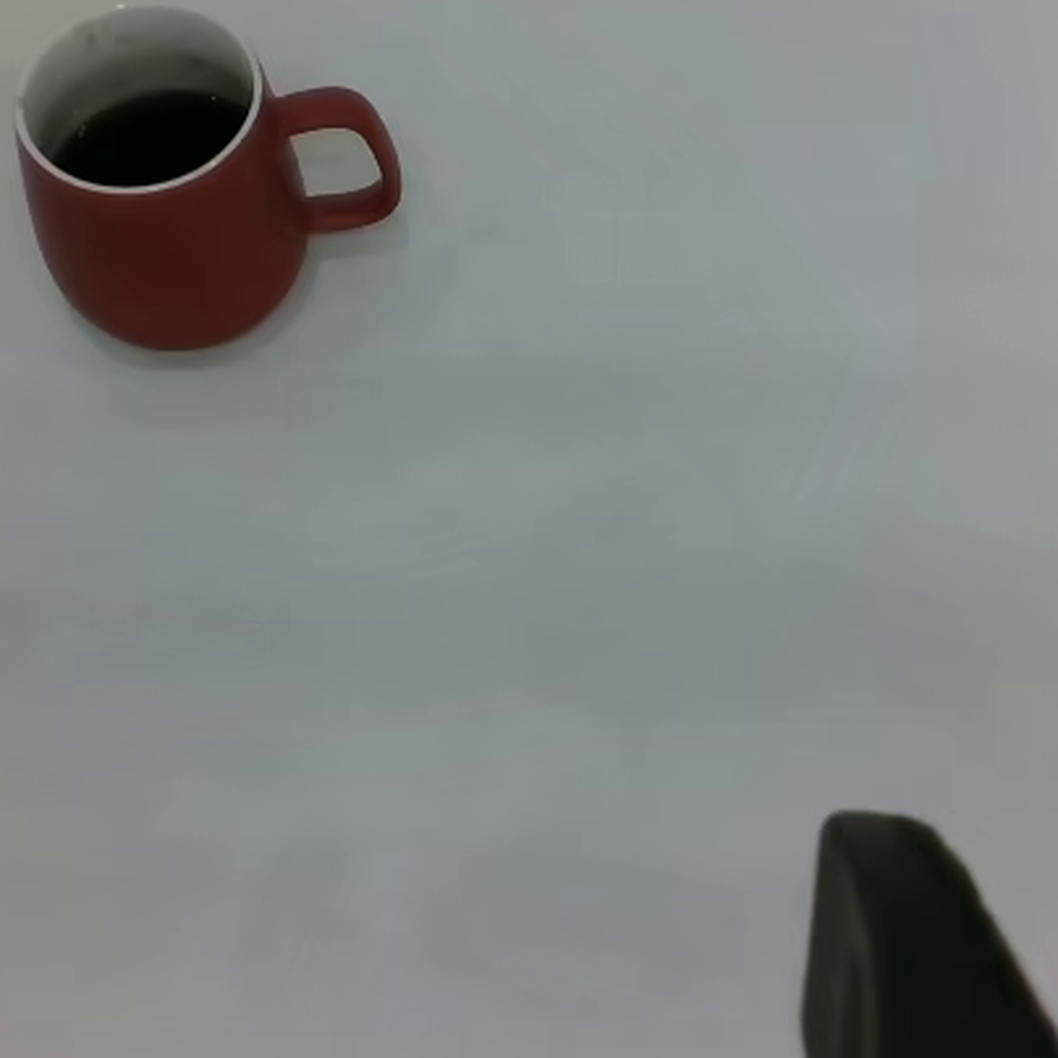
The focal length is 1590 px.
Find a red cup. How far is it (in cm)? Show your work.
Pixel: (184, 263)
Endpoints: (73, 27), (289, 286)
Size in the image = sqrt((289 - 73)**2 + (286 - 27)**2) = 337 px
Real size ~ 11.1 cm
Depth = focal length * real size / size in the image = 1590 * 11.1 / 337 = 52.4 cm
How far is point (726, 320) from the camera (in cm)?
57.5
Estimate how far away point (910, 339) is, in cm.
57.0
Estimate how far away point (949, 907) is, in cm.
10.7
